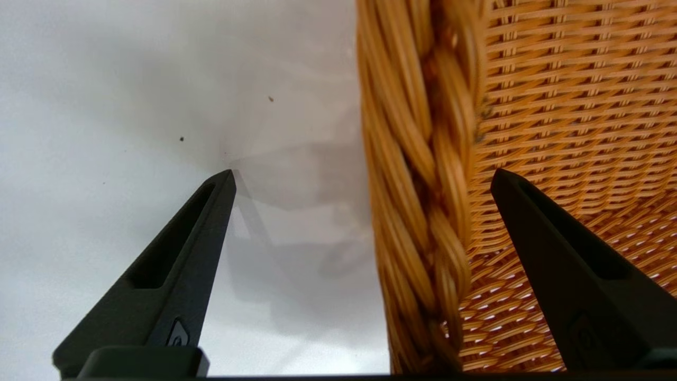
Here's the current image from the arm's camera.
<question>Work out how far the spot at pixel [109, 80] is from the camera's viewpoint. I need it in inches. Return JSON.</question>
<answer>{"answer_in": 4.0}</answer>
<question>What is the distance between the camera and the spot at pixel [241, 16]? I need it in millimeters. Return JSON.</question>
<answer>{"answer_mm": 107}</answer>
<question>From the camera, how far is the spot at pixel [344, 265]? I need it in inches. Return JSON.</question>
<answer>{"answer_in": 6.5}</answer>
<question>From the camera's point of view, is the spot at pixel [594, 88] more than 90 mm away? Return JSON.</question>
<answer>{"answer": true}</answer>
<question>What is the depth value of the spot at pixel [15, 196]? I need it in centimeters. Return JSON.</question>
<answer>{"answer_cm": 10.7}</answer>
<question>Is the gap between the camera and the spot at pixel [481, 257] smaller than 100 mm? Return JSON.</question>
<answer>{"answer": false}</answer>
